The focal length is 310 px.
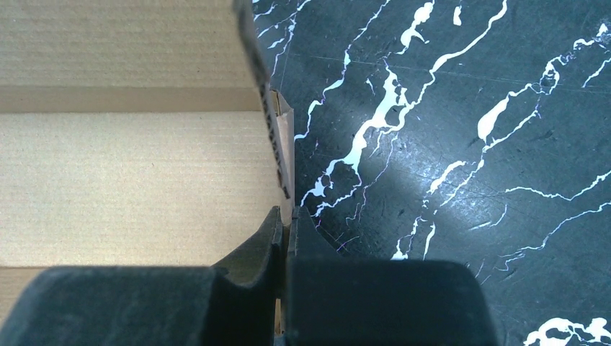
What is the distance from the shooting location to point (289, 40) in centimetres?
20.7

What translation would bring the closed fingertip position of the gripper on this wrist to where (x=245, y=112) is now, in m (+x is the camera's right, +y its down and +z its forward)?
(-0.023, -0.050, 0.011)

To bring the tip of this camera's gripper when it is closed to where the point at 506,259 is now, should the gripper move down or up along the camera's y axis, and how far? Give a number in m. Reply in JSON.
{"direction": "down", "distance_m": 0.030}

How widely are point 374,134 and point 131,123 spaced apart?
0.137m

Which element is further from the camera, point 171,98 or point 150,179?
point 150,179

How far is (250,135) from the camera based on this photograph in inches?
6.38

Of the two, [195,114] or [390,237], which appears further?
[390,237]

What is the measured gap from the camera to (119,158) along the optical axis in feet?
0.539

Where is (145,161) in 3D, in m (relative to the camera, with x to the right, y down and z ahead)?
(-0.085, -0.008, 0.164)

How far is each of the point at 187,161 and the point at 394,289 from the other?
151 millimetres

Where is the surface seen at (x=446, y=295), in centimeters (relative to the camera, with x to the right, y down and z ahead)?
(1.4, 1.2, 3.1)

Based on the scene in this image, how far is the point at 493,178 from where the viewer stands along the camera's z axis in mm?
179

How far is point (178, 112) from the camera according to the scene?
6.23 inches

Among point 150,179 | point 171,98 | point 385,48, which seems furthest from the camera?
point 385,48

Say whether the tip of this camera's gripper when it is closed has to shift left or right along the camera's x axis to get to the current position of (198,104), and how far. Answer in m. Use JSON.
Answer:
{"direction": "left", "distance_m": 0.044}

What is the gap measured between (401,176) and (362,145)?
30 millimetres

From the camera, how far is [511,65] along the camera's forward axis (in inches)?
6.96

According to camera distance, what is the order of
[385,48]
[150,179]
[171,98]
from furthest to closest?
[385,48] → [150,179] → [171,98]

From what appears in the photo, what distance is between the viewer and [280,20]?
8.20 inches

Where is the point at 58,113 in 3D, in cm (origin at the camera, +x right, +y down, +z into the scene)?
(-12.9, -3.3, 16.1)

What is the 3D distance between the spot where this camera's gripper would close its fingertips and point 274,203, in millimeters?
20

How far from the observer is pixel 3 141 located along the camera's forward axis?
0.538 ft

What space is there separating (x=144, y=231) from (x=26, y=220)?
0.066 m

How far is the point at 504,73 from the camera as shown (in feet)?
0.582

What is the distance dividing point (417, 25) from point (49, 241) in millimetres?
247

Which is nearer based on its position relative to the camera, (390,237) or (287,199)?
(287,199)

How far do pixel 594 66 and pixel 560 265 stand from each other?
11.0 centimetres
